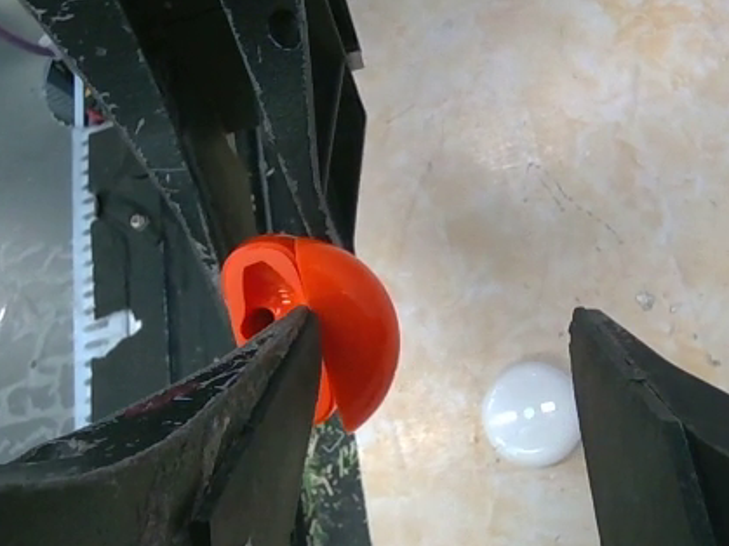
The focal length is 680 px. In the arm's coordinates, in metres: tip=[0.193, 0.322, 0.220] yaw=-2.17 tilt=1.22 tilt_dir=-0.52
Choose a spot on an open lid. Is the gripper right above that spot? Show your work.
Open lid: pixel (345, 317)
Spot straight below the gripper: (540, 399)
Gap right in the picture: about -0.022 m
Gap up in the picture: about 0.001 m
Picture right, in the arm's axes = (cos(yaw), sin(yaw)) = (cos(-2.17), sin(-2.17)) = (-0.564, -0.826)
Picture up, in the arm's axes = (-sin(yaw), cos(yaw)) = (0.826, -0.564)
Move = gap right * picture right + gap up * picture up = -0.022 * (-0.564, -0.826) + 0.001 * (0.826, -0.564) = (0.013, 0.018) m
New position = tip + move = (0.193, 0.322) + (0.013, 0.018) = (0.206, 0.340) m
Distance to move = sqrt(0.013^2 + 0.018^2) = 0.022 m
Lined up (within 0.02 m)? 0.022 >= 0.02, so no
